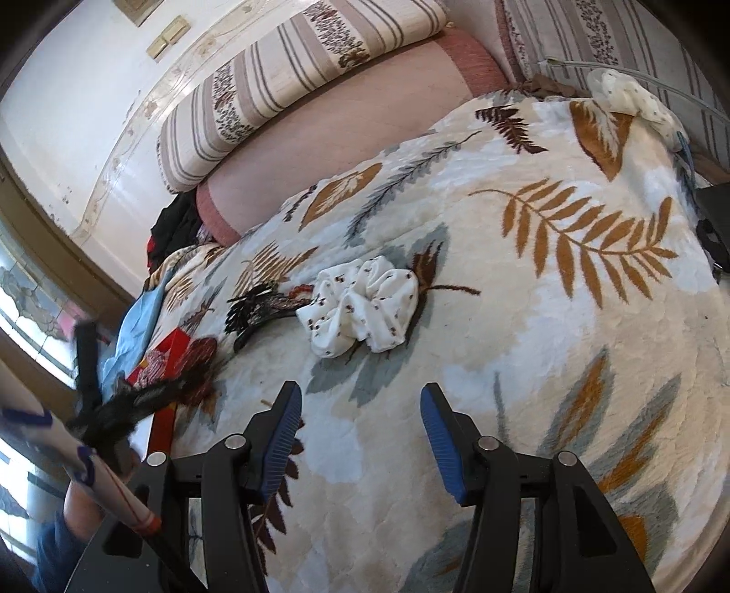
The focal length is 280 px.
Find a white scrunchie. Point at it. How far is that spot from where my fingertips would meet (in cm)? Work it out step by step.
Where the fingertips would meet: at (362, 392), depth: about 12.9 cm
White scrunchie: at (361, 301), depth: about 18.3 cm
Ahead = object depth - fingertip depth = 18.3 - 12.9 = 5.4 cm
Right of the fingertips: about -0.1 cm
Down from the fingertips: about -4.5 cm
Straight-line distance = sqrt(ahead^2 + right^2 + down^2) = sqrt(5.4^2 + (-0.1)^2 + (-4.5)^2) = 7.0 cm
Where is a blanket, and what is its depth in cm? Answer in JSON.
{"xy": [571, 314], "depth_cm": 12.5}
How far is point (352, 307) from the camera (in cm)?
18.8
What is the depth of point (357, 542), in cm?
11.4
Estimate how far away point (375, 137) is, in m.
0.466
